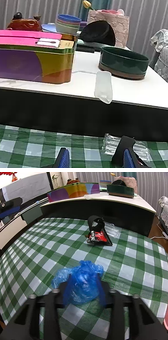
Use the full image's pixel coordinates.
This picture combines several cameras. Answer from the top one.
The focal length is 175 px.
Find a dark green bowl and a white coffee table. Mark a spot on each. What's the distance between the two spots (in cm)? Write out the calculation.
Dark green bowl: at (123, 62), depth ≈ 44.4 cm
White coffee table: at (75, 91), depth ≈ 34.2 cm
Gap across the image ≈ 14.1 cm
Depth gap = 44.4 − 34.2 = 10.2 cm
Distance = √(gap across the image² + depth gap²) = √(14.1² + 10.2²) = 17.4 cm
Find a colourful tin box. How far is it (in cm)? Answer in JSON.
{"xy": [23, 59], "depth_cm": 31.9}
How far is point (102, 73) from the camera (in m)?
0.443
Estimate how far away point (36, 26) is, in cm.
43.1
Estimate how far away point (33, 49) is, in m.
0.310
